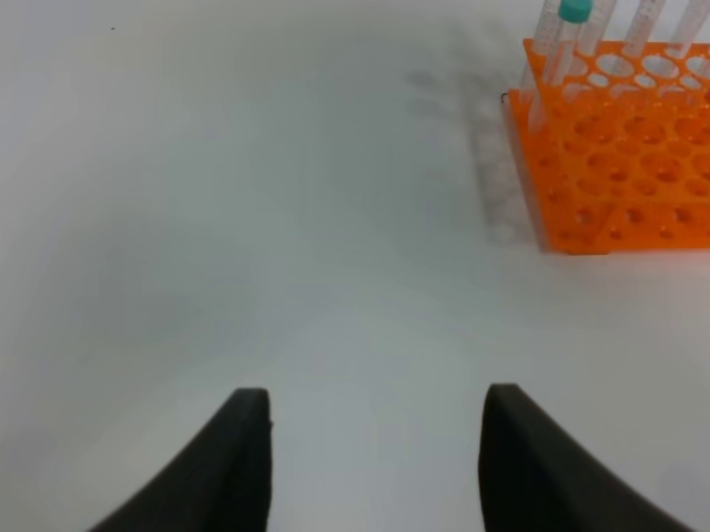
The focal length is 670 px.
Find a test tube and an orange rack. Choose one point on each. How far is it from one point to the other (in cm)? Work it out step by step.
Test tube: at (595, 28), depth ≈ 41.2 cm
Orange rack: at (617, 161), depth ≈ 39.3 cm
Gap in the image plane ≈ 8.4 cm
Depth gap = 41.2 - 39.3 = 1.9 cm
Straight-line distance = √(gap in the image plane² + depth gap²) = √(8.4² + 1.9²) = 8.6 cm
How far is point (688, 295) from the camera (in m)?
0.400
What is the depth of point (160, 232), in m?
0.392
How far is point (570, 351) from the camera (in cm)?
36.8
